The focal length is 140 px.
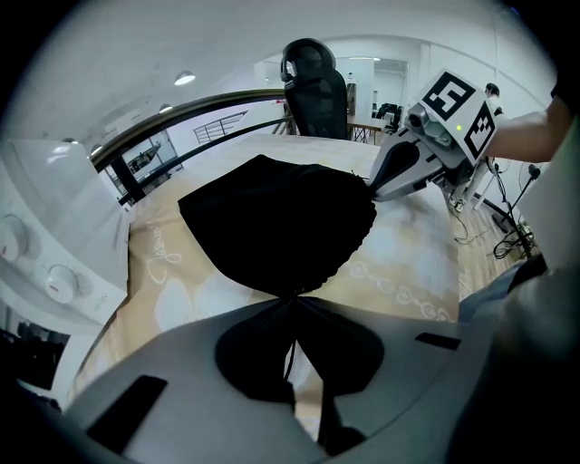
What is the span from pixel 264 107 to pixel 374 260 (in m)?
3.247

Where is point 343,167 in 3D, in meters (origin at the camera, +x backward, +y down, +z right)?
(-0.277, -0.142, 0.117)

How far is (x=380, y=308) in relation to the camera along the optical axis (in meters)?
0.097

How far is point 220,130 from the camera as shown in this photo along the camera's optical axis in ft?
12.946

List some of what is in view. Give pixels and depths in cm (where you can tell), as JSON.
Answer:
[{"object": "thin black drawstring", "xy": [292, 357]}, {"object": "bag", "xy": [272, 227], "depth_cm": 15.9}, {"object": "black office chair", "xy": [313, 86]}]

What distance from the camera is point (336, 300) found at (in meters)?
0.109

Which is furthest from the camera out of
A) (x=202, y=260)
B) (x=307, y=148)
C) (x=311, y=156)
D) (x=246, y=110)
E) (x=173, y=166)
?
(x=246, y=110)

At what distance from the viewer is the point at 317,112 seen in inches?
18.79

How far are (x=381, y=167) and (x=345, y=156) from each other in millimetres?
190

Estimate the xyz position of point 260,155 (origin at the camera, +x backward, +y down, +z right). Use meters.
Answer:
(-0.355, -0.215, -0.087)

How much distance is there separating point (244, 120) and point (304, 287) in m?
2.966

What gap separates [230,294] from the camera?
12.0 centimetres

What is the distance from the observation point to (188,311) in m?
0.108

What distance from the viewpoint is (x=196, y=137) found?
15.385 feet

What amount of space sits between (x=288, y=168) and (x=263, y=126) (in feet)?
2.618

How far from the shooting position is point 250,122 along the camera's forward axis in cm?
214.8

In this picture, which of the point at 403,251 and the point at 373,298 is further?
the point at 403,251

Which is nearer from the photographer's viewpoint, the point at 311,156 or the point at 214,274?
the point at 214,274
